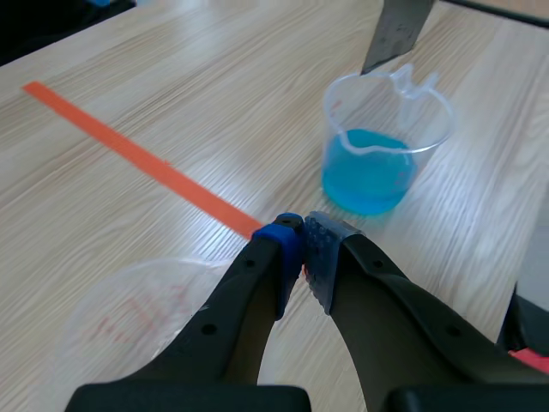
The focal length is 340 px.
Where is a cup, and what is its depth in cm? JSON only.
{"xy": [389, 122], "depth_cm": 29.6}
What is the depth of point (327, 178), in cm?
27.7
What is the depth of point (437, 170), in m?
0.32
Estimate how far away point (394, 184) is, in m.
0.25
